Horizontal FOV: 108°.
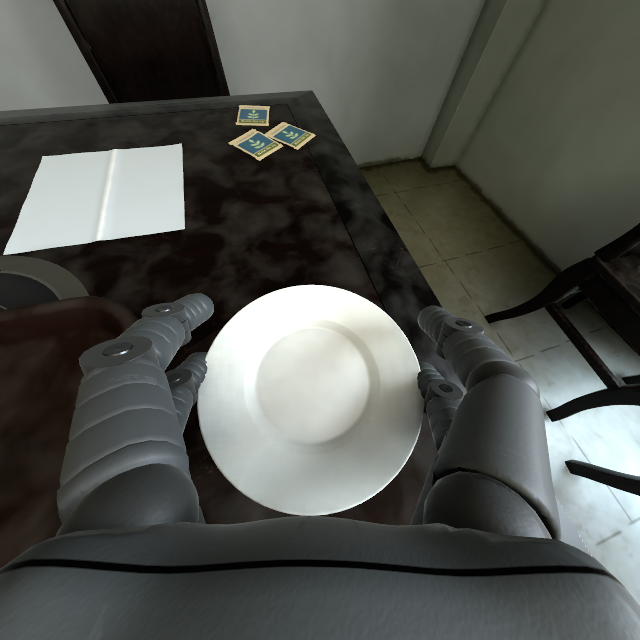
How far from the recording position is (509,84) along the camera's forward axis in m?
1.249

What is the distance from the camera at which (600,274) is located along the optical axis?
2.299 ft

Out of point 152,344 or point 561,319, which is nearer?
point 152,344

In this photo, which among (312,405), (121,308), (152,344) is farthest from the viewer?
(121,308)

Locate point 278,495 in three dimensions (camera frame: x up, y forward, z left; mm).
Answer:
(-80, 105, 19)

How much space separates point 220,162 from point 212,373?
331 mm

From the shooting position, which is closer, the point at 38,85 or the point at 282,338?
the point at 282,338

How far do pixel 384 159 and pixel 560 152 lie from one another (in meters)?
0.934

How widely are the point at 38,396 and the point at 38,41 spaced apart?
4.635 feet

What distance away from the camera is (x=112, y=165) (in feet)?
1.011

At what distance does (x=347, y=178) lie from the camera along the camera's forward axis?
32.9 centimetres

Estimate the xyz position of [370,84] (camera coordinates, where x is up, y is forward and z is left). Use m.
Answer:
(1.253, 1.222, -0.269)

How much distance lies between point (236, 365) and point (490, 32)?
1907 mm

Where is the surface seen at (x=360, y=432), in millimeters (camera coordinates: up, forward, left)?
(-61, 125, -22)

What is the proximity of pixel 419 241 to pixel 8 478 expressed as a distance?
4.990 feet

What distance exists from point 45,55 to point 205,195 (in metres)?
1.264

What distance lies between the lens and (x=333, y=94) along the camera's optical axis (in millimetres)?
1205

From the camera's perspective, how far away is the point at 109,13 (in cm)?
70.7

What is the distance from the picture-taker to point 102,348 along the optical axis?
0.229ft

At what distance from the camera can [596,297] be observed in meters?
0.731

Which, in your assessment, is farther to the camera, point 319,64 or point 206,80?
point 319,64

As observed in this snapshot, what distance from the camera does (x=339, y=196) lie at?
0.307m

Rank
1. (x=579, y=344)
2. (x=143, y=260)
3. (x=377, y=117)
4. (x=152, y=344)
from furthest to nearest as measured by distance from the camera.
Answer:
(x=377, y=117) > (x=579, y=344) > (x=143, y=260) > (x=152, y=344)
